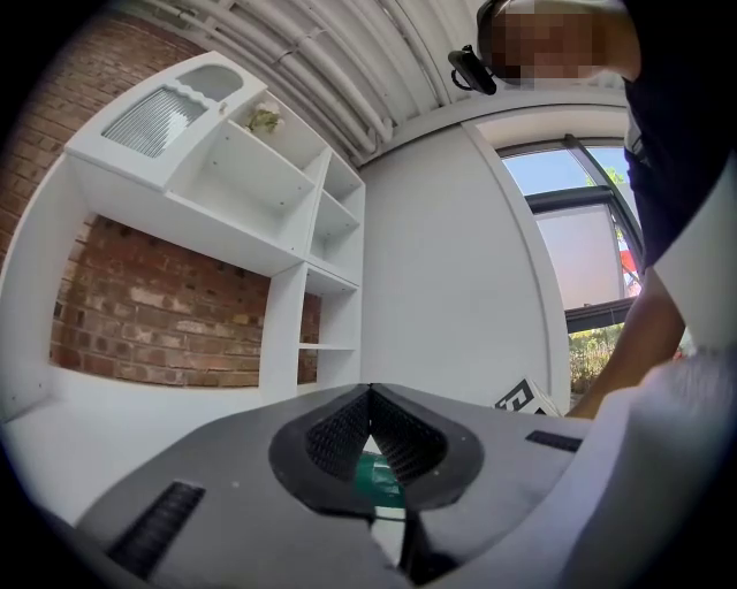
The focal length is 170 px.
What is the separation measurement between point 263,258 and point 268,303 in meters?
0.188

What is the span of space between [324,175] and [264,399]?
917 millimetres

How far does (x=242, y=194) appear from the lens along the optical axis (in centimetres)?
57.3

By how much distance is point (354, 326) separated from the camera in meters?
0.712

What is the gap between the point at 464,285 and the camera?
828mm

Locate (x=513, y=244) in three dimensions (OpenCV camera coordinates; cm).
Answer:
(74.6, -25.5, 73.1)

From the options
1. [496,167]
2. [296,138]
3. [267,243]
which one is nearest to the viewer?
[267,243]

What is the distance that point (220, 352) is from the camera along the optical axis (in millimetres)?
509

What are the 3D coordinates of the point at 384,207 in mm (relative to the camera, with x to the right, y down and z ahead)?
(119, -671, 1268)

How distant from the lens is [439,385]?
0.768 m

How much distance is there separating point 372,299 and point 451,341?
0.536 m

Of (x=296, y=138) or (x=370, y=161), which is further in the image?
(x=370, y=161)

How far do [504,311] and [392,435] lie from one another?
87.7 cm

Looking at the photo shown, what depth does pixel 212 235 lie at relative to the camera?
0.367m

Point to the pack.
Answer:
[374,474]

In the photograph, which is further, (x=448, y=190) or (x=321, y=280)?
(x=448, y=190)

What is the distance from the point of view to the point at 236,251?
459mm

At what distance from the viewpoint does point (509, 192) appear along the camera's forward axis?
767mm
